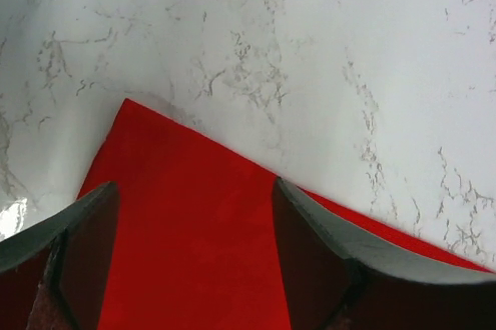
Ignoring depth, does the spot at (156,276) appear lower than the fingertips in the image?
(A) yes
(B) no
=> A
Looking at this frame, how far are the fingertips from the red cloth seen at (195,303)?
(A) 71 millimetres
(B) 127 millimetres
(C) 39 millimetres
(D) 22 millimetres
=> A
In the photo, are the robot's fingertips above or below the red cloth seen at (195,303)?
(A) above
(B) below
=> A
